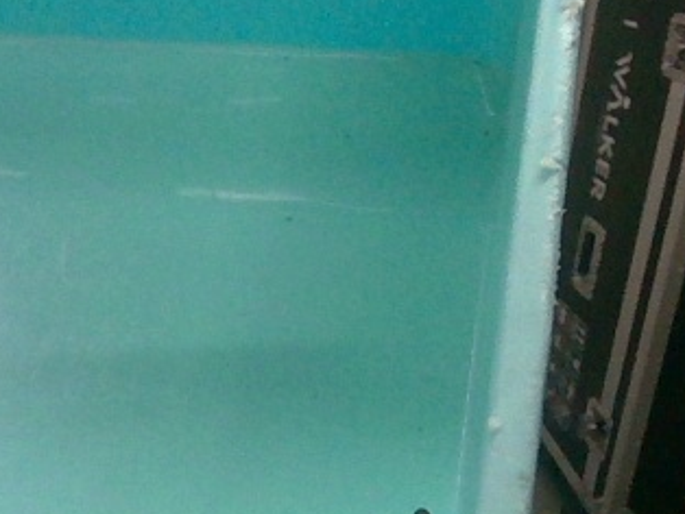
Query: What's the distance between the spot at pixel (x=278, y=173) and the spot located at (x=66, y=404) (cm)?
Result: Best guess: 6.5 centimeters.
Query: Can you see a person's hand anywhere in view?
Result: No, no hand is visible.
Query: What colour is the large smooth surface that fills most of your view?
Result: Teal, or blue-green
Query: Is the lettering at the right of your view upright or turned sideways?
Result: Turned sideways
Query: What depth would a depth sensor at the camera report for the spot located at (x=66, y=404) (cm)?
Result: Around 17.3 centimeters.
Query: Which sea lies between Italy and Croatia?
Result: The Adriatic Sea lies between Italy and Croatia.
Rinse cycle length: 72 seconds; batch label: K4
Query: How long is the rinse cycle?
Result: 72 seconds
